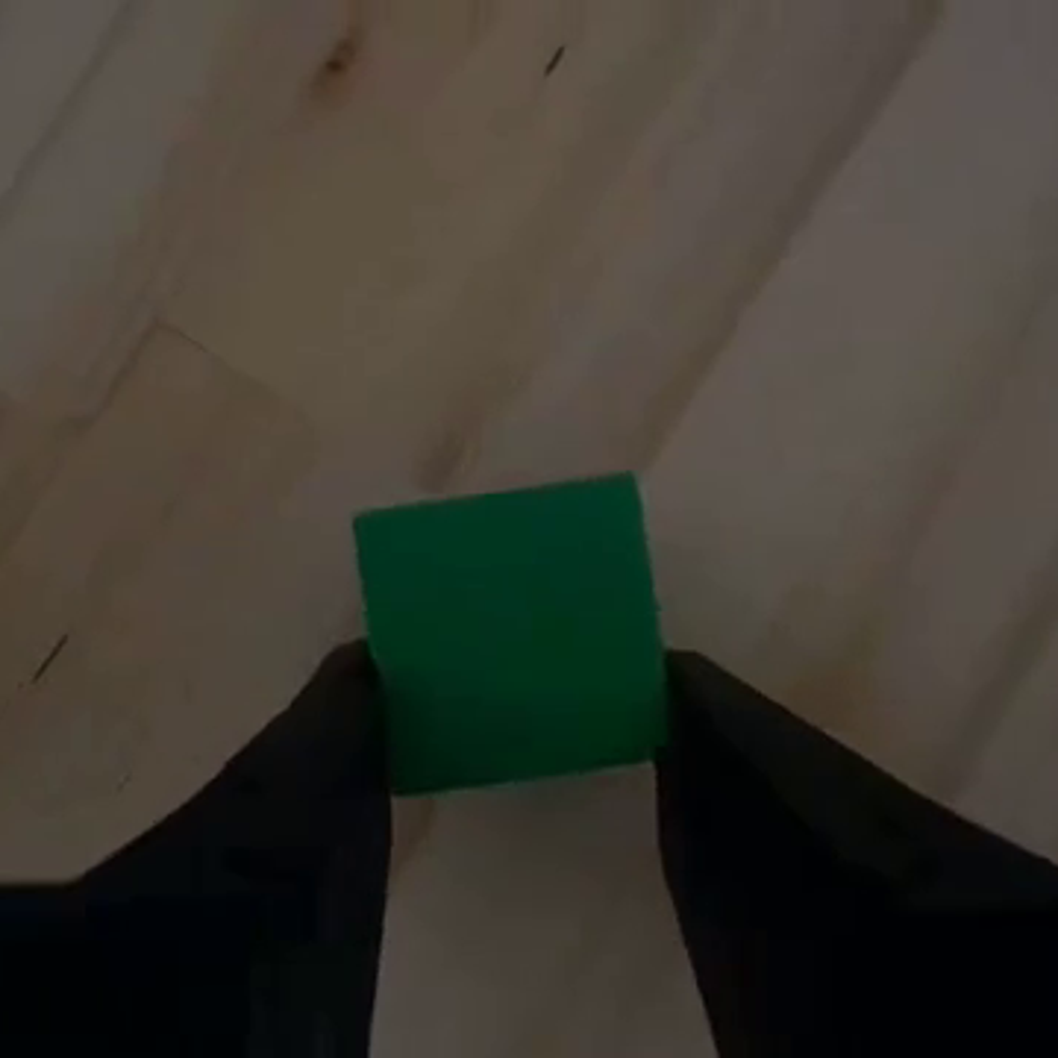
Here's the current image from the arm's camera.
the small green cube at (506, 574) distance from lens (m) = 0.098
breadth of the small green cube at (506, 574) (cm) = 2.9
